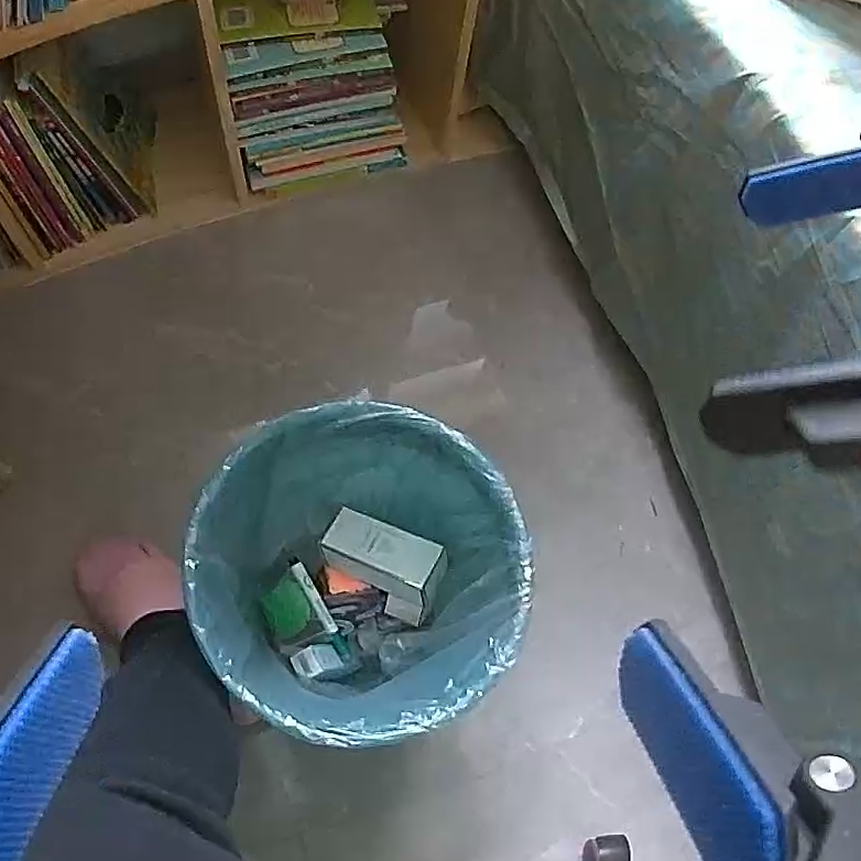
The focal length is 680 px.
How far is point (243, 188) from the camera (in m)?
0.826
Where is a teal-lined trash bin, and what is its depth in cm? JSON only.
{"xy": [391, 461], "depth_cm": 55.8}
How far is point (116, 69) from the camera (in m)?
0.825
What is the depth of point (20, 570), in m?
0.710
